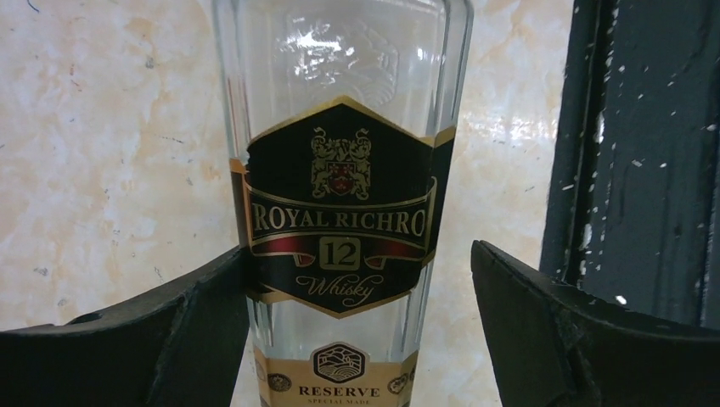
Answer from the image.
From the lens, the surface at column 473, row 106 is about 22.2 centimeters away.
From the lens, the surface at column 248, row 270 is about 12.5 centimeters away.
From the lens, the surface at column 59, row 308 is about 23.6 centimeters away.
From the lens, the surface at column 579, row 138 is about 21.6 centimeters away.
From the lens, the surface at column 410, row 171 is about 10.4 centimeters away.
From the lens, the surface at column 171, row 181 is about 23.6 centimeters away.
